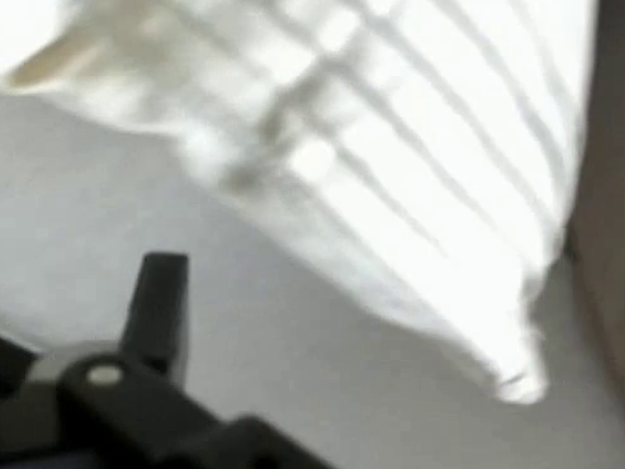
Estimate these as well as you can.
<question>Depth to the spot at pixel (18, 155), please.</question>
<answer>30.8 centimetres</answer>
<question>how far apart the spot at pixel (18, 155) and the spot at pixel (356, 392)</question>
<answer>15.7 centimetres</answer>
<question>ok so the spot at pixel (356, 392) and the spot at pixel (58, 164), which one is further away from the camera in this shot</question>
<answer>the spot at pixel (356, 392)</answer>
